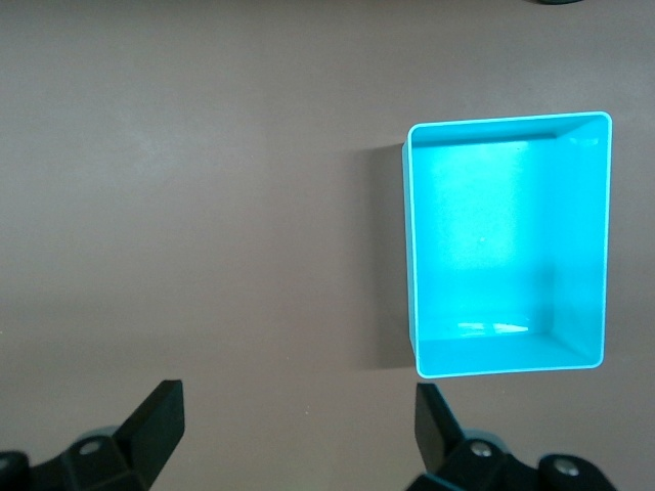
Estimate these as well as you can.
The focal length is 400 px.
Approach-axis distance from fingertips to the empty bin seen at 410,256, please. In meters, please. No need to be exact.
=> 0.39 m
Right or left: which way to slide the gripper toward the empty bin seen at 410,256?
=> right
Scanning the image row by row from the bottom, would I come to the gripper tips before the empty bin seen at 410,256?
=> yes
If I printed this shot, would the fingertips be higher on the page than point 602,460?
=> yes
